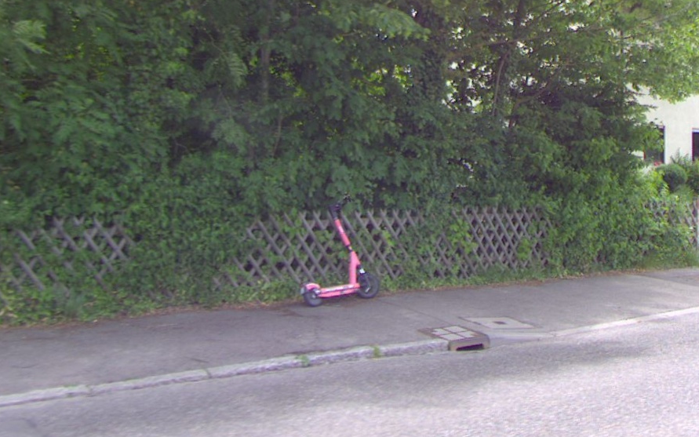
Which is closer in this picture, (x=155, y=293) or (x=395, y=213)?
(x=155, y=293)

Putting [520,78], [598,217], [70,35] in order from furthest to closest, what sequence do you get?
[520,78]
[598,217]
[70,35]

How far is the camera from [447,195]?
11261mm

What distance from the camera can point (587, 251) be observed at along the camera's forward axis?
12.3 meters

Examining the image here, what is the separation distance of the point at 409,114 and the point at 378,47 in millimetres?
1221

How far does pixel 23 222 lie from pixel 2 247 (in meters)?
0.31

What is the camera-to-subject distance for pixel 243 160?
9.59 metres

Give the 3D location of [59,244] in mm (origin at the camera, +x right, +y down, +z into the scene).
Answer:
(-2978, 245, 8147)

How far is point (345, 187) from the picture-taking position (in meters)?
9.99

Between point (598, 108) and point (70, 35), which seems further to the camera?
point (598, 108)

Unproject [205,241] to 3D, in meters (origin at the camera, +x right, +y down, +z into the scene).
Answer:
(-1.61, 0.23, 8.87)

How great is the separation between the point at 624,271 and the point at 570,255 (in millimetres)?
832

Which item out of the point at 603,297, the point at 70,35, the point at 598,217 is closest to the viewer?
the point at 70,35

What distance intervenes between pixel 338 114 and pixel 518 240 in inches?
133

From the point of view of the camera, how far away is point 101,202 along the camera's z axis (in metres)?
8.39

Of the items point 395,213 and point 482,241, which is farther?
point 482,241

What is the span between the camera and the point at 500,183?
1139cm

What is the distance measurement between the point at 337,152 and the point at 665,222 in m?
6.35

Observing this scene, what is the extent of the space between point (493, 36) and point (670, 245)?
17.0 feet

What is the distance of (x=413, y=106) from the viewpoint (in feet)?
33.2

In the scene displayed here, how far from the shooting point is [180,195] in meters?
8.70

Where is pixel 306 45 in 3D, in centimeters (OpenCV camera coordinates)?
(-50, -195, 901)

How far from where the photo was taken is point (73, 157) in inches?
321
